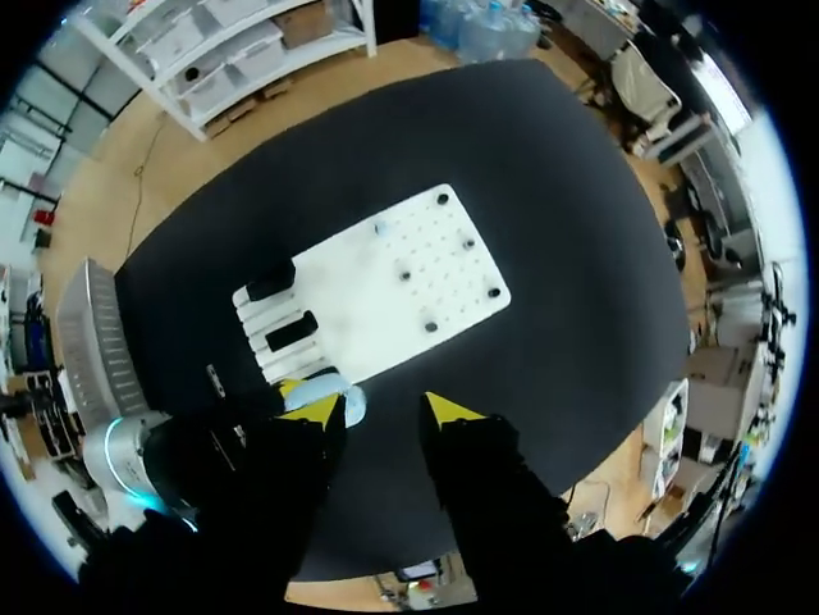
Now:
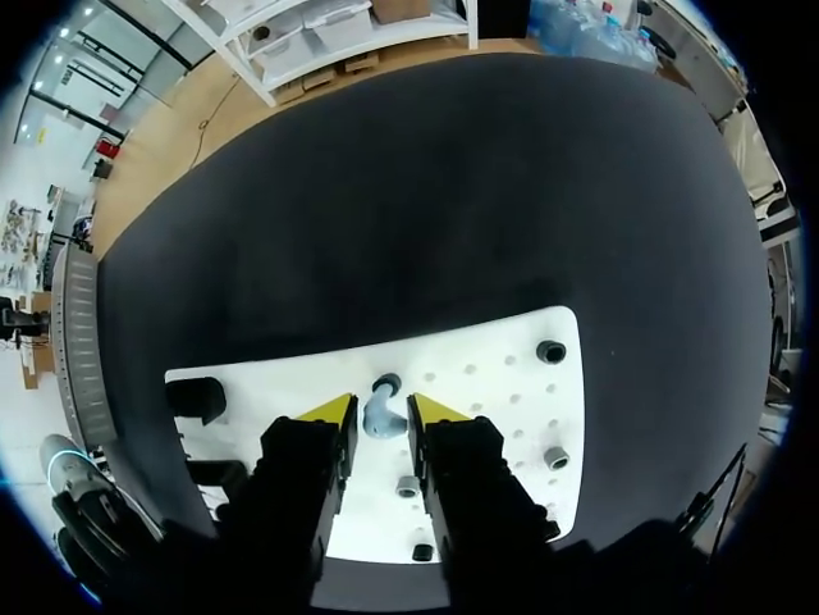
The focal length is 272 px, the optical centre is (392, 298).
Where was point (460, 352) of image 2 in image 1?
[407, 210]
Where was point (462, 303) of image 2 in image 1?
[402, 194]
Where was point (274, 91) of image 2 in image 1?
[204, 127]
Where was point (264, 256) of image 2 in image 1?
[303, 200]
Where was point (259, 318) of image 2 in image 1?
[307, 228]
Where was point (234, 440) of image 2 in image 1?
[300, 304]
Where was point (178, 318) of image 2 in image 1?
[240, 255]
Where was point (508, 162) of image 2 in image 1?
[408, 139]
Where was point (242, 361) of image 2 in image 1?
[299, 255]
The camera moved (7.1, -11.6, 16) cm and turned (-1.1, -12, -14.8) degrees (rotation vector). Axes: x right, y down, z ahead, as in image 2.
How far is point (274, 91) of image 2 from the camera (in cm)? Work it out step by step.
Same point in image 1: (204, 127)
Lens distortion: too large to triangulate
Estimated depth ≈ 106.5 cm
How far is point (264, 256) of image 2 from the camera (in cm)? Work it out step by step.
Same point in image 1: (303, 200)
Lens distortion: too large to triangulate
Estimated depth ≈ 15.5 cm
